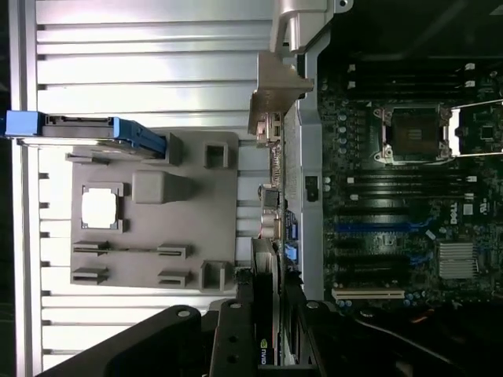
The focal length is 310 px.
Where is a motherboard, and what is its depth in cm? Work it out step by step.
Pixel: (413, 129)
Opposite edges: (410, 62), (410, 305)
Apparent size = 305 - 62 = 243 px
Actual size ≈ 30.4 cm
Distance = focal length × actual size / apparent size = 310 × 30.4 / 243 = 38.8 cm
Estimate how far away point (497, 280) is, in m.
0.385
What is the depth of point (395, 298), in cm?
37.6
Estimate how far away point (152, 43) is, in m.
0.411
